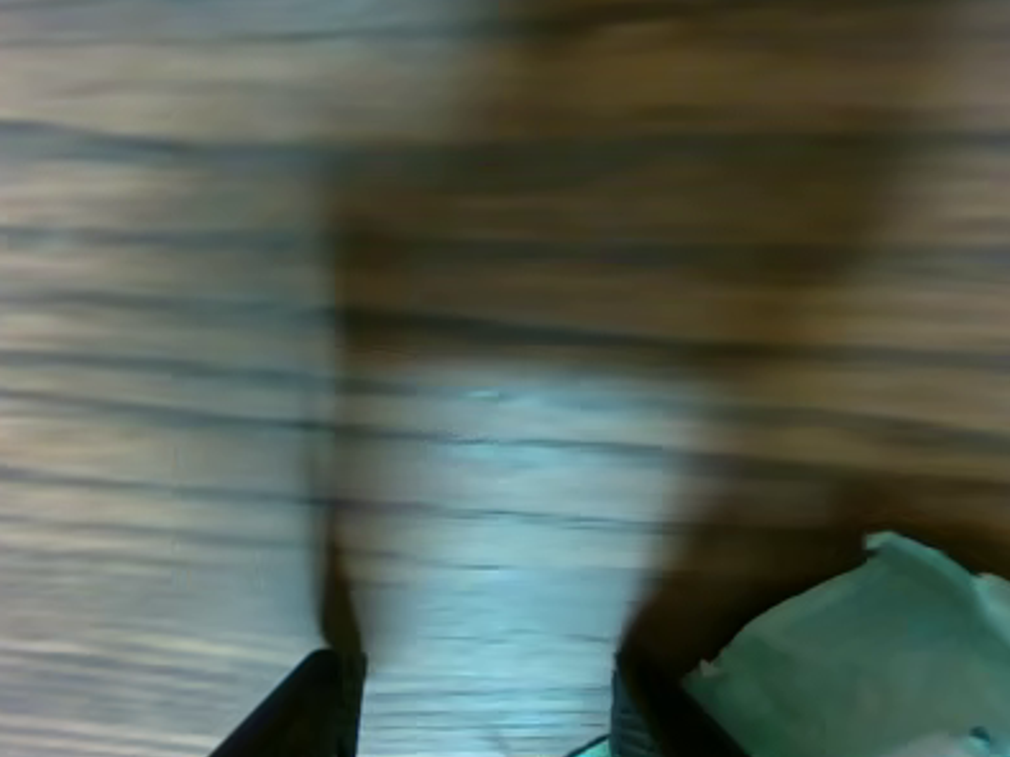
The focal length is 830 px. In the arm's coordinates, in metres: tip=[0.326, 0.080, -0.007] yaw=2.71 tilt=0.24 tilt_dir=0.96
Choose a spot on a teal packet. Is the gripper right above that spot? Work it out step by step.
Teal packet: at (967, 719)
Where the gripper would land: (491, 677)
Error right in the image ~ 0.047 m
Error up in the image ~ 0.010 m (measured in the arm's xy plane; from this camera angle, the point appears below the landing spot)
Image right, in the arm's axes = (cos(yaw), sin(yaw)) = (cos(2.71), sin(2.71)) = (-0.908, 0.418)
Image up, in the arm's axes = (-sin(yaw), cos(yaw)) = (-0.418, -0.908)
Move = error right * image right + error up * image up = 0.047 * (-0.908, 0.418) + 0.010 * (-0.418, -0.908) = (-0.047, 0.011) m
Goal = tip + move = (0.326, 0.080) + (-0.047, 0.011) = (0.279, 0.091) m
Length of the move = sqrt((-0.047)**2 + 0.011**2) = 0.048 m
Lined up (within 0.02 m)? 0.048 >= 0.02, so no
